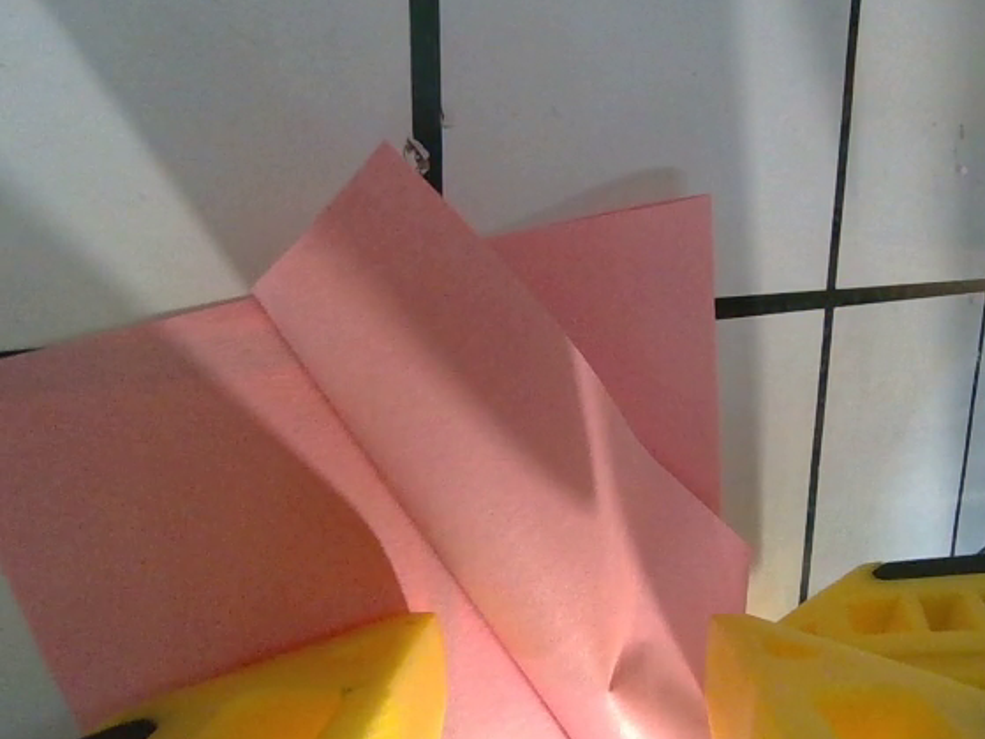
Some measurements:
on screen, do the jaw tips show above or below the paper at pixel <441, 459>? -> The jaw tips appear below the paper at pixel <441, 459> in the camera image.
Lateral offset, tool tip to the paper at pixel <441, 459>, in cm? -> I'd say 1.6 cm left.
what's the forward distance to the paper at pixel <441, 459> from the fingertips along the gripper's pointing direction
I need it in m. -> 0.006 m from the fingertips.
